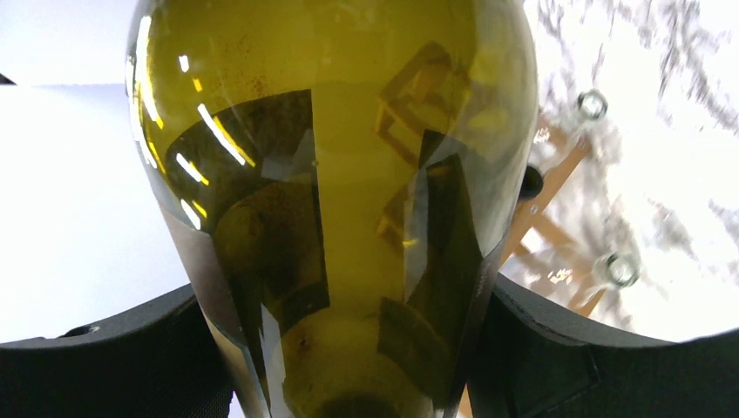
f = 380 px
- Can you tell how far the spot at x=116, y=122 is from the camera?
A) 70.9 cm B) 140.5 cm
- A) 70.9 cm
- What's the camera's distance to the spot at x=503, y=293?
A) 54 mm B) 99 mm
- B) 99 mm
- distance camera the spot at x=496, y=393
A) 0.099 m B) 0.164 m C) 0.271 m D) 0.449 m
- A) 0.099 m
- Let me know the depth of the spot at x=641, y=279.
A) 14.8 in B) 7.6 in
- A) 14.8 in
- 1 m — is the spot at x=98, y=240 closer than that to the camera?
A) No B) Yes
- B) Yes
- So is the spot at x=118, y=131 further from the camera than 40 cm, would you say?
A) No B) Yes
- B) Yes
